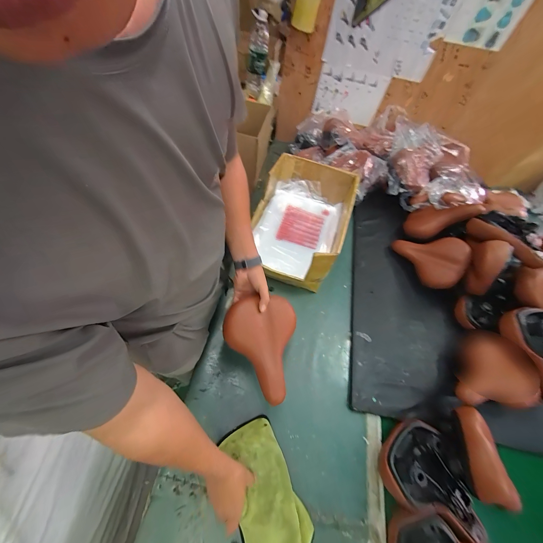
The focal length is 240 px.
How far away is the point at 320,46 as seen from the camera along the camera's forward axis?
3.046 ft

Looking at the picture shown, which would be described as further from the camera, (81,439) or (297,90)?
(297,90)

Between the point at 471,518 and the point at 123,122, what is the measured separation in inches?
37.43

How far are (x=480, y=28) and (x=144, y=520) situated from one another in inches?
67.87

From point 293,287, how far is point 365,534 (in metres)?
0.639

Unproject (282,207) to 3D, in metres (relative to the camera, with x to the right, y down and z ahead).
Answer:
(0.049, -0.273, 1.031)

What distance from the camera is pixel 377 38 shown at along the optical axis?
0.885 metres

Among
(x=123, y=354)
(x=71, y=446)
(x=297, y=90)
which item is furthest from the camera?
(x=297, y=90)

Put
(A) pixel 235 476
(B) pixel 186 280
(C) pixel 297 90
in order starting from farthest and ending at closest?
1. (C) pixel 297 90
2. (A) pixel 235 476
3. (B) pixel 186 280

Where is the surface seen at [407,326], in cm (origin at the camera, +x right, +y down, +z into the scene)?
(44.9, 18.3, 79.5)

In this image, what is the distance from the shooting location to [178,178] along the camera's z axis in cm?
24.4

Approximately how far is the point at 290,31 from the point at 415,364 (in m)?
1.279

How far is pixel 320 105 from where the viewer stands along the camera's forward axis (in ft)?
3.644

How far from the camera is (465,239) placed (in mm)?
840

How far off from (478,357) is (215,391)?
2.232ft

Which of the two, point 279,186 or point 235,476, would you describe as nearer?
point 235,476

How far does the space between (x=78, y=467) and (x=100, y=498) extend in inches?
6.68

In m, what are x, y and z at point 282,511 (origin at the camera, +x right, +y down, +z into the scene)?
(0.023, 0.518, 0.517)

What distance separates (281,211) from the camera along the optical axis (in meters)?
1.029

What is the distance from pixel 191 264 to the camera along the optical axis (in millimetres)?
338

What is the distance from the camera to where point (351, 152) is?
3.113 ft

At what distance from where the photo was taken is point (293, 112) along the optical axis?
44.90 inches

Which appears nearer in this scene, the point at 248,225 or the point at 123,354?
the point at 123,354
